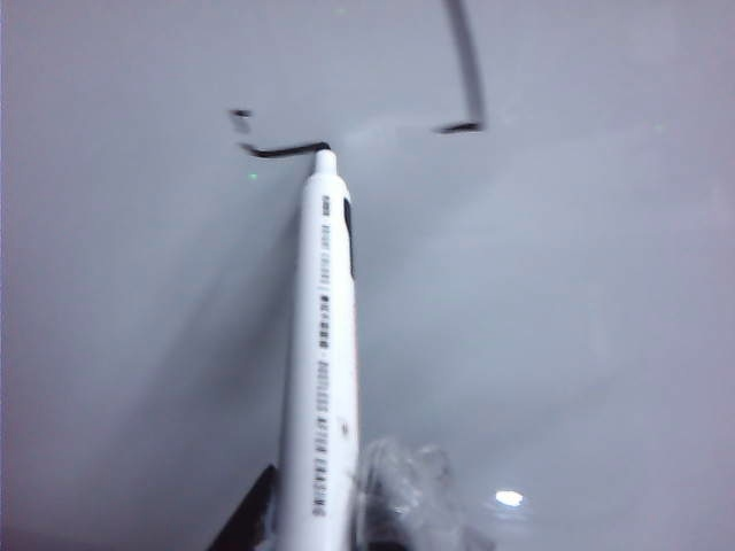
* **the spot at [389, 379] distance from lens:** 0.21m
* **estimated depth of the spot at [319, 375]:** 0.11m
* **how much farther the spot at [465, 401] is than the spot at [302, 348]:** 0.09m
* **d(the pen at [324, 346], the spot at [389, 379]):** 0.10m
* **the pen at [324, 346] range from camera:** 0.11m
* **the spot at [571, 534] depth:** 0.24m
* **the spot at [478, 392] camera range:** 0.20m
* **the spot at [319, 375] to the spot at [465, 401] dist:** 0.11m
